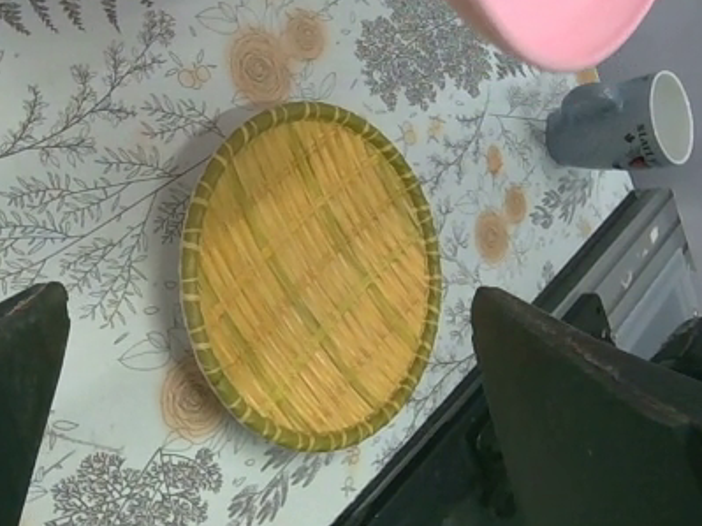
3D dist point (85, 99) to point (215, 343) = 0.123 m
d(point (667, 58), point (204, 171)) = 0.506 m
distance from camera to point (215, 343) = 0.310 m
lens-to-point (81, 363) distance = 0.284 m
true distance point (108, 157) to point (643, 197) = 0.543 m
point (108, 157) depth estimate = 0.297 m
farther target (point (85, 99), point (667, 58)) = point (667, 58)
